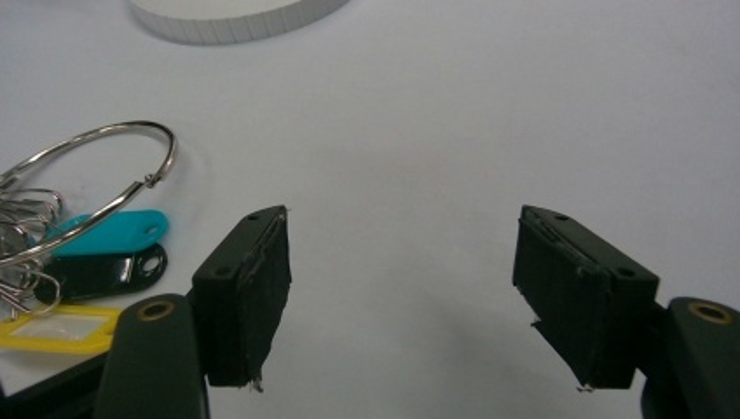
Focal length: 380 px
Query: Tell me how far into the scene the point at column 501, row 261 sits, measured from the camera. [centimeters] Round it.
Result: 14 centimeters
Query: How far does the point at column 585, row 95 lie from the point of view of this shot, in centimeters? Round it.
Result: 19 centimeters
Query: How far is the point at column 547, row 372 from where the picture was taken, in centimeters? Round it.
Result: 12 centimeters
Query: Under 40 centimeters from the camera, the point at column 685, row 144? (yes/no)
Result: yes
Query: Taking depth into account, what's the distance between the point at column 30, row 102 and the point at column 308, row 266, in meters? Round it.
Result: 0.20 meters
